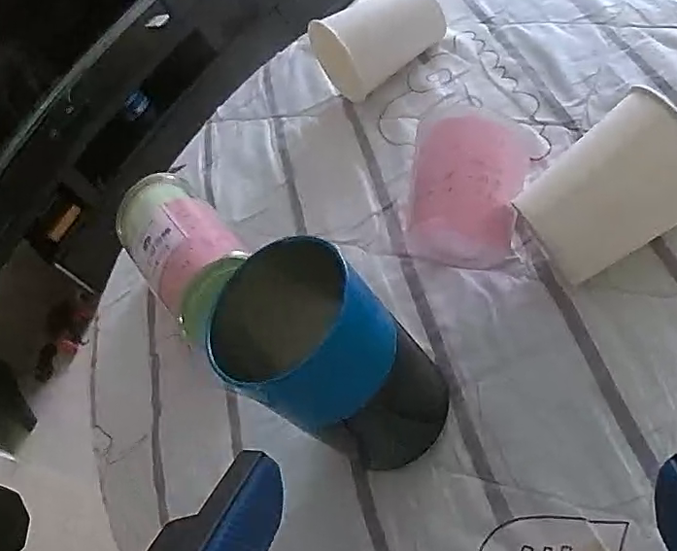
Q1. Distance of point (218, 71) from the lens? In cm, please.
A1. 172.8

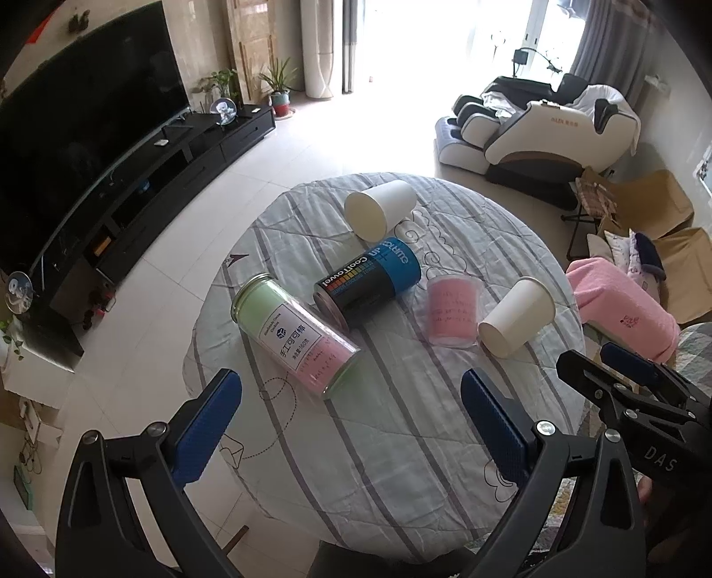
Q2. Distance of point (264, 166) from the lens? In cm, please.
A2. 154.4

